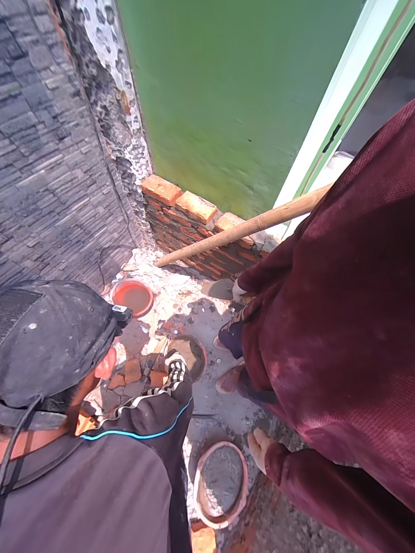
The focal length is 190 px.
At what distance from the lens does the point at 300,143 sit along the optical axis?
1.819 ft

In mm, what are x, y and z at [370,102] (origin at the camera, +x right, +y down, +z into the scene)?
(465, -498, 542)

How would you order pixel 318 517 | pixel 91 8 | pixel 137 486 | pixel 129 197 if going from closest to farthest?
pixel 137 486
pixel 318 517
pixel 91 8
pixel 129 197

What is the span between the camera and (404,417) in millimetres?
136

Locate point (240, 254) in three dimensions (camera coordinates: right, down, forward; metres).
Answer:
(0.165, -0.107, 0.938)

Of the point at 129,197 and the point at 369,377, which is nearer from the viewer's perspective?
the point at 369,377

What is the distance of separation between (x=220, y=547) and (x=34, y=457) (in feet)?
3.906

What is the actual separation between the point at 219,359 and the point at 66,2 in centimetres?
146.9

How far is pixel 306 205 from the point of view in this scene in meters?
0.530

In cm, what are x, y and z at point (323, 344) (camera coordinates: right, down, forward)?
(12.6, 7.4, 20.6)

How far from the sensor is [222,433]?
1.024m

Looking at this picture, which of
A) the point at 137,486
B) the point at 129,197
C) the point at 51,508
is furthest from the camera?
the point at 129,197

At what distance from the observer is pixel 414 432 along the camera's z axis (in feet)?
0.434

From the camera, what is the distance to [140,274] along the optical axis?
4.467 feet

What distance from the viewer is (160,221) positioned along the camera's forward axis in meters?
1.132

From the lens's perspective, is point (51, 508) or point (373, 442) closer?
point (373, 442)

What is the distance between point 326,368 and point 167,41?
0.728m

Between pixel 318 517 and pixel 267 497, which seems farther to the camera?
pixel 267 497

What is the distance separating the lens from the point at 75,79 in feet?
2.043

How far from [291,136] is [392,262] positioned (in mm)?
599

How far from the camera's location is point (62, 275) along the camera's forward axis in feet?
3.223

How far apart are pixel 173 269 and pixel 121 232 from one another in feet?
1.429

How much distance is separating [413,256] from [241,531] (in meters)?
1.290
